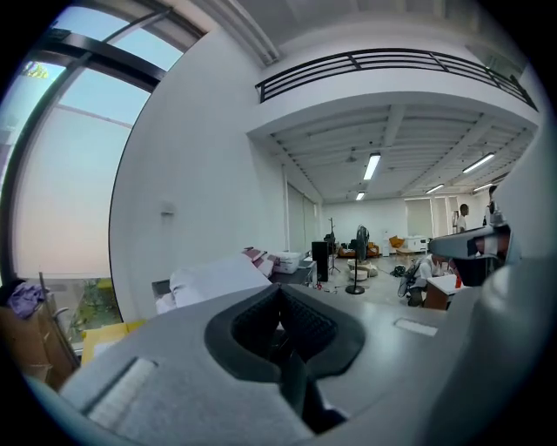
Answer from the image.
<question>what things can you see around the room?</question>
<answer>a standing fan, a black speaker-like box, ceiling lights, a railing, tall windows, purple cloth and some clutter</answer>
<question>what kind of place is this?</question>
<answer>it's a big white indoor room with a high ceiling, tall windows and a railed upper level.</answer>
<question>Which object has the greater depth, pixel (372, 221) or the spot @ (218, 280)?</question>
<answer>pixel (372, 221)</answer>
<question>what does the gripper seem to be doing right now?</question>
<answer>it doesn't seem to be holding anything, and no clear task can be made out.</answer>
